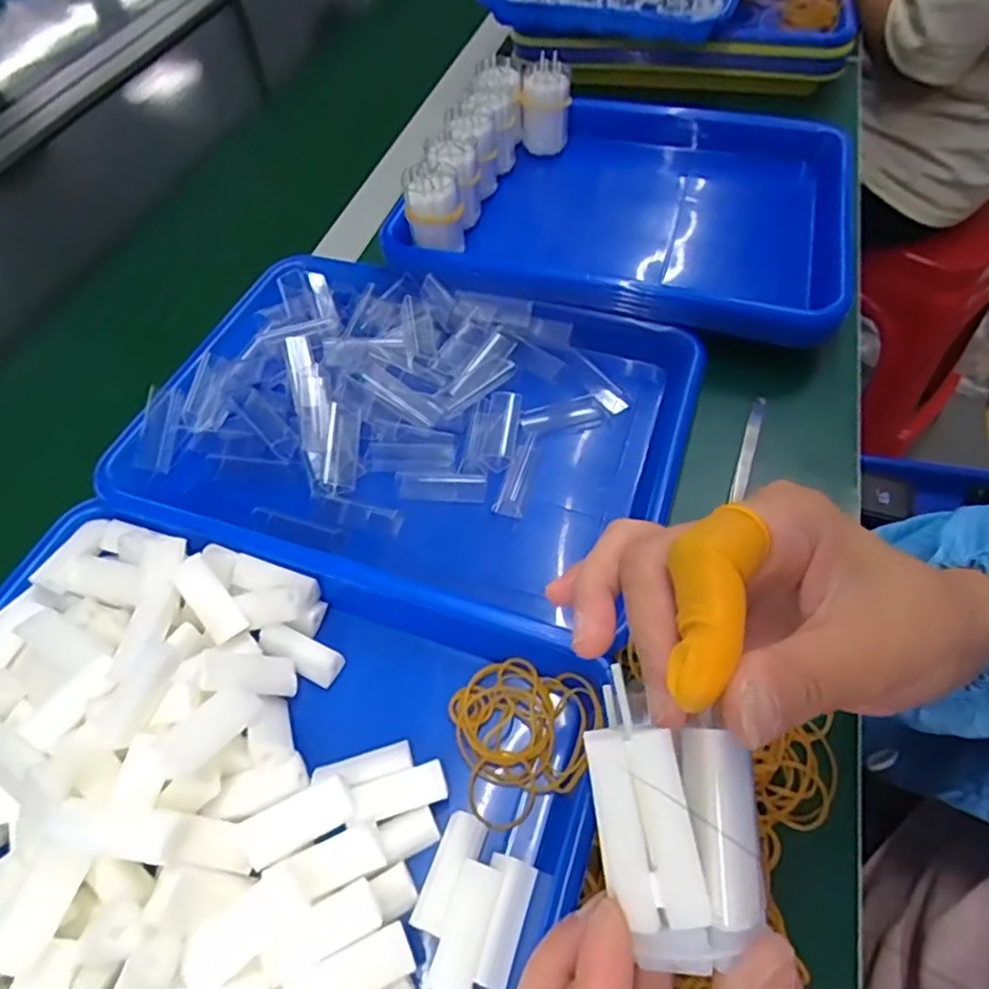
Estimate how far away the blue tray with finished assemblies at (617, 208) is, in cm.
49.7
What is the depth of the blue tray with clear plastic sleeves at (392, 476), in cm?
41.5
